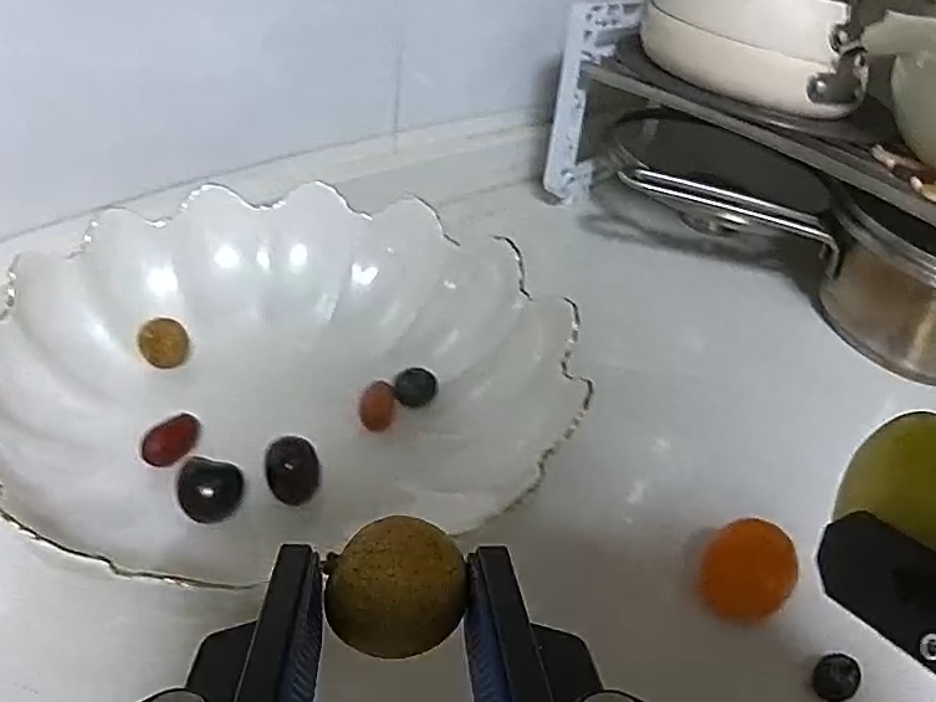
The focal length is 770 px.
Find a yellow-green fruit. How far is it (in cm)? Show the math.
Position in the image: (397, 592)
Edges: (375, 656), (421, 519)
Size in pixels = √((421 − 375)² + (656 − 519)²) = 145 px
True size ≈ 2.2 cm
Depth = focal length × true size ÷ size in pixels = 770 × 2.2 ÷ 145 = 11.7 cm
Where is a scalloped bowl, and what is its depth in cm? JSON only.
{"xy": [300, 300], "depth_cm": 43.0}
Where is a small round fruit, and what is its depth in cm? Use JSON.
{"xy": [210, 485], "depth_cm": 30.6}
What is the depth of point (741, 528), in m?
0.293
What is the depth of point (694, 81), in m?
0.461
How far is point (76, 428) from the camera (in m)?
0.343
